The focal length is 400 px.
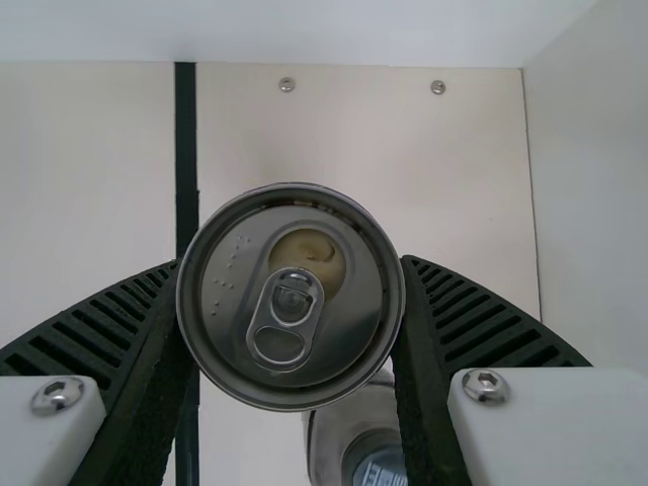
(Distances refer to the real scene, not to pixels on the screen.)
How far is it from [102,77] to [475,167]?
1.107 feet

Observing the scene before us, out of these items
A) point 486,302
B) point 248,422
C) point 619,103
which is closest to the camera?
point 486,302

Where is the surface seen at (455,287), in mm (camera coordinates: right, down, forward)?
(33, 11, 100)

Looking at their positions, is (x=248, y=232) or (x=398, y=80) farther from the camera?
(x=398, y=80)

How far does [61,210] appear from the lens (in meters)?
0.33

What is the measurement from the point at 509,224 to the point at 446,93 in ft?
0.44

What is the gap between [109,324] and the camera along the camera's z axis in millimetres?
85

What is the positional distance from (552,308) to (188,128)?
35.4 centimetres

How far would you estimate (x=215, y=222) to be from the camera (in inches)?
3.78

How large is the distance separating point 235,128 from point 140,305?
278 mm

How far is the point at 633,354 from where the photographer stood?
0.888ft

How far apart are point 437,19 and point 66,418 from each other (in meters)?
0.34

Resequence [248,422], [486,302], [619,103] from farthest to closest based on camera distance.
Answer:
[248,422]
[619,103]
[486,302]

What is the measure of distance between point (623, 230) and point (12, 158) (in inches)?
18.63

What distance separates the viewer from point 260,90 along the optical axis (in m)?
0.35

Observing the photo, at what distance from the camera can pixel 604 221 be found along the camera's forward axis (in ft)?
0.95

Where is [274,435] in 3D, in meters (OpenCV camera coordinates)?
(-0.041, 0.159, 0.326)

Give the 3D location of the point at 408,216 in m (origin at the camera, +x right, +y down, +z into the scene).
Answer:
(0.074, -0.023, 0.353)

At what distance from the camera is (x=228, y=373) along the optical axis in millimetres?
91

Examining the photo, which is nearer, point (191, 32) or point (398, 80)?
point (191, 32)

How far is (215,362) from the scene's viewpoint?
0.09 meters

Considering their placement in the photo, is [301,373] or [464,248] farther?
[464,248]

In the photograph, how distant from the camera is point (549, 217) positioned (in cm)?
34.9
